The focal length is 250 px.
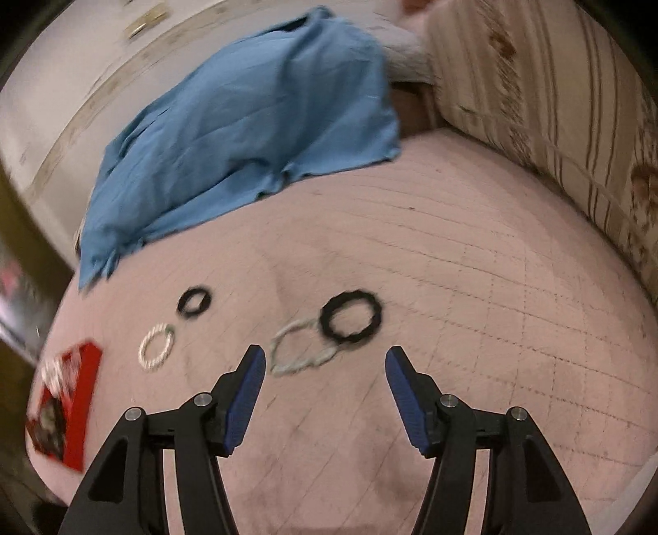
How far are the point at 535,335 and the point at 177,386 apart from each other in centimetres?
35.5

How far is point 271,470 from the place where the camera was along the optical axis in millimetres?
152

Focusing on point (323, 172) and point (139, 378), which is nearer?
point (139, 378)

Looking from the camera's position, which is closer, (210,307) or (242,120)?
(210,307)

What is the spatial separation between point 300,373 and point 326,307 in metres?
0.066

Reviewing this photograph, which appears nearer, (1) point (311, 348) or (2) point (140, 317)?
(1) point (311, 348)

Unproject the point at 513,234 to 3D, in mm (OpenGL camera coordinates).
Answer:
(217, 57, -226)

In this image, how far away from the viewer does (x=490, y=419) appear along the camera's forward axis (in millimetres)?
64

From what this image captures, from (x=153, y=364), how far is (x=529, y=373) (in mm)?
398

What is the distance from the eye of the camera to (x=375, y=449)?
147mm

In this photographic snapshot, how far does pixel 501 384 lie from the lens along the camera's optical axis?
0.469 feet

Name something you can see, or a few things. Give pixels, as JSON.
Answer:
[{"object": "white pearl bracelet", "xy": [156, 348]}, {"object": "striped cushion", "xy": [554, 82]}, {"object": "red tray", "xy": [88, 370]}, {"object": "pale grey-green bracelet", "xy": [302, 348]}, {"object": "black ring", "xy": [193, 302]}, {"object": "larger black bracelet", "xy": [350, 315]}]

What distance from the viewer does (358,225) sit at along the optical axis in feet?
1.020

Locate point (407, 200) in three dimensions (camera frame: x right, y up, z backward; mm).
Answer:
(113, 114, -318)

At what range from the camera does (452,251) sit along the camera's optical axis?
0.784 ft

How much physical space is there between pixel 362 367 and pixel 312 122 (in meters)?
0.472

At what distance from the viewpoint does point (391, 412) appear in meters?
0.161

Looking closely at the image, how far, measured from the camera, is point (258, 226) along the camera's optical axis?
0.387 metres
